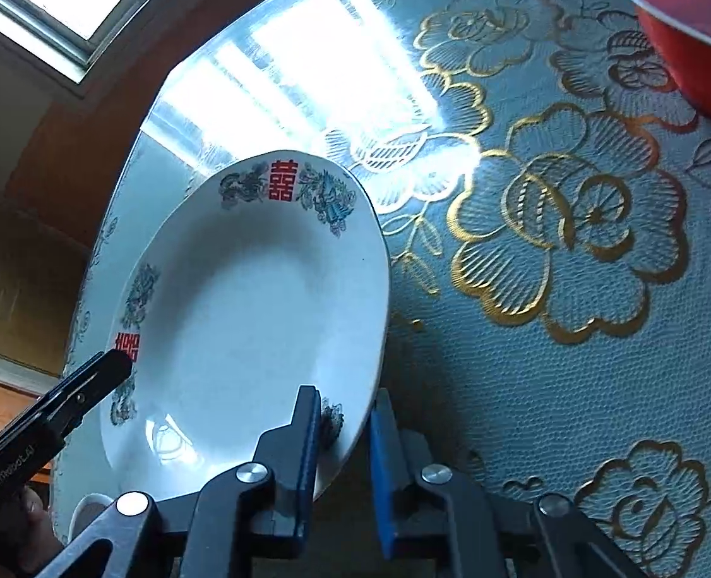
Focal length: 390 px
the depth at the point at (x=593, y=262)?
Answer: 5.0 inches
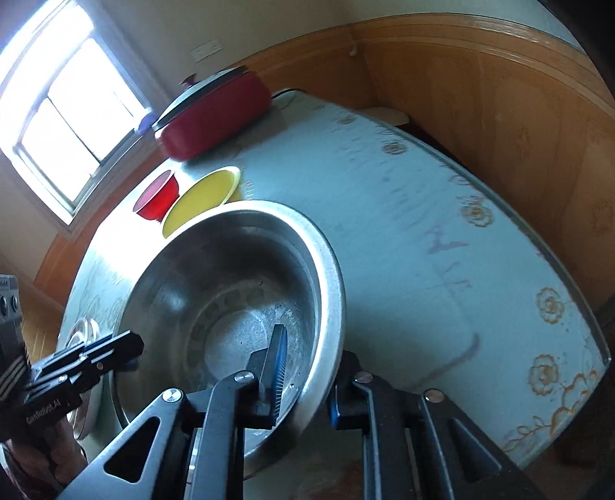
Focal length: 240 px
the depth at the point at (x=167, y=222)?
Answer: 9.9 inches
